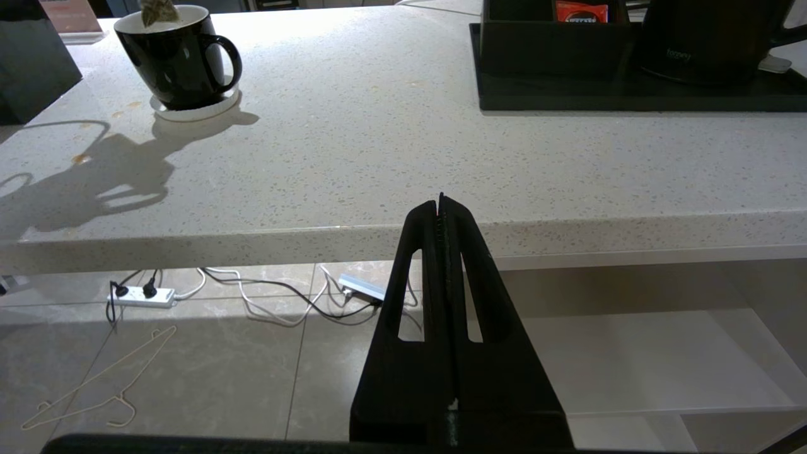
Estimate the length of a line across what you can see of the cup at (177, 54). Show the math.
Actual size ≈ 8.9 cm
Opposite edges: (142, 77), (214, 32)
Apparent size = √((214 - 142)² + (77 - 32)²) = 85 px
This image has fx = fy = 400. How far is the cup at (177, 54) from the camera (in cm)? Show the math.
Distance from the camera = focal length · actual size / apparent size = 400 · 8.9 / 85 = 41.9 cm
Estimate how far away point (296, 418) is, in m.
1.015
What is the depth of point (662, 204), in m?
0.313
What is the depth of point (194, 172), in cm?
37.2
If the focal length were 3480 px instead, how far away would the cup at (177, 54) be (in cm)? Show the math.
Distance from the camera = focal length · actual size / apparent size = 3480 · 8.9 / 85 = 364.4 cm
